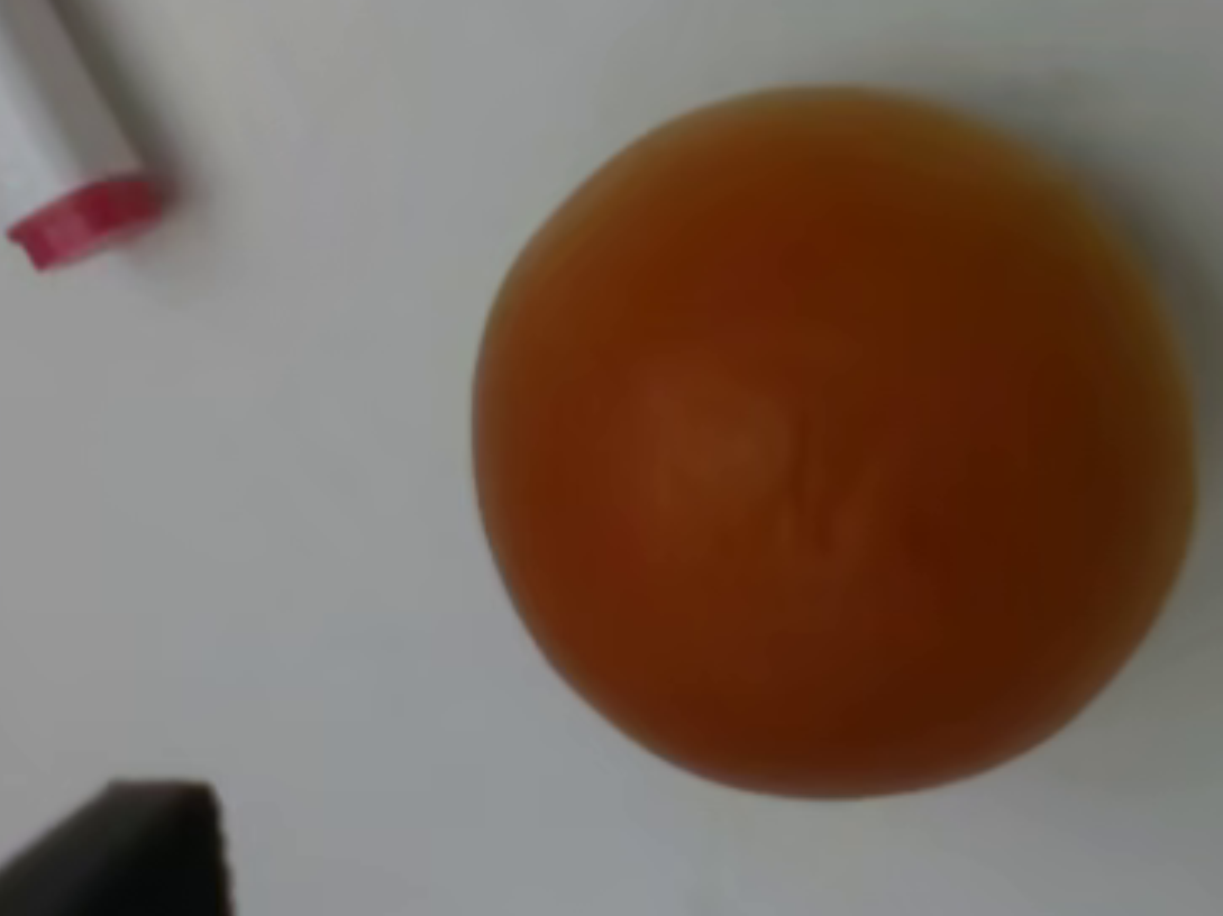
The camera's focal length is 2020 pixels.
What's the distance to the orange-red fruit at (x=833, y=439) from the camera position, in metres? Leave out the unit.
Answer:
0.160
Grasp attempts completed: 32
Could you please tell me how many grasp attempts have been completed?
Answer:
32 grasp attempts have been completed.
The orange-red fruit at (x=833, y=439) — how wide is it in reality, in metres? Leave out the unit.
Answer:
0.063
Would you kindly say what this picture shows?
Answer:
It shows a close view of a round orange-red item resembling a tomato on a whitish surface, with a white and red object and a dark shape partly visible at the left.
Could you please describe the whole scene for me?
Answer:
A round, smooth orange-red object that looks like a tomato rests on a plain pale surface, with soft shadow to its right. At the upper left is part of a white object with a pinkish-red end, and a dark, blurry shape enters from the lower left corner.
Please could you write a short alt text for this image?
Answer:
Round, tomato-like orange-red object on a pale surface.
